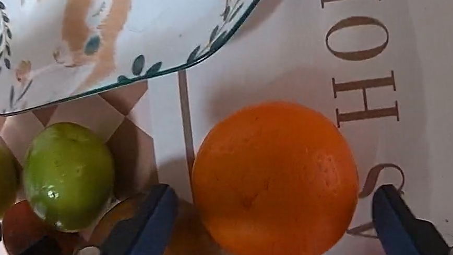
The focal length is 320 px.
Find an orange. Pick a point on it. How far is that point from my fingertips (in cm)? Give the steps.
Where the fingertips would meet: pixel (276, 193), depth ≈ 12.9 cm
Orange: pixel (274, 174), depth ≈ 10.0 cm
Ahead = object depth - fingertip depth = 10.0 - 12.9 = -2.9 cm
Right of the fingertips ≈ -0.1 cm
Down from the fingertips ≈ -1.4 cm
Total distance = sqrt(ahead^2 + right^2 + down^2) = sqrt((-2.9)^2 + (-0.1)^2 + (-1.4)^2) = 3.2 cm
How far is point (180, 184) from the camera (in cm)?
16.0
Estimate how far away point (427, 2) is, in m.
0.13
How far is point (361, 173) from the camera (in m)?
0.14
